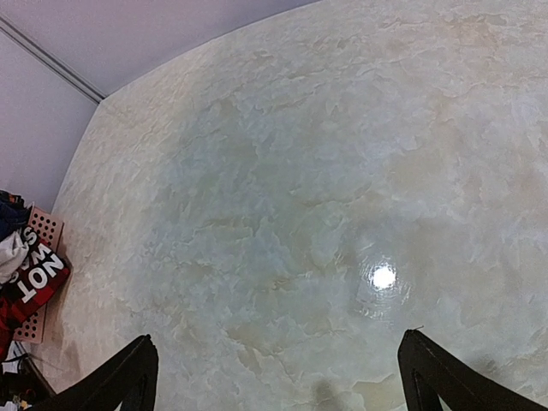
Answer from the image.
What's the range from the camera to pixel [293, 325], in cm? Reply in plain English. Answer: Estimated at 21.8 centimeters.
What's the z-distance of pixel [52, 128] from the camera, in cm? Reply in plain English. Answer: It's 63.1 centimeters away.
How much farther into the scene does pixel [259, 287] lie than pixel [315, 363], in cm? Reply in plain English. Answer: Something like 5.0 centimeters.
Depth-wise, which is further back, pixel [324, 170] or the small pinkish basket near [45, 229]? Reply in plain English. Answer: The small pinkish basket near [45, 229].
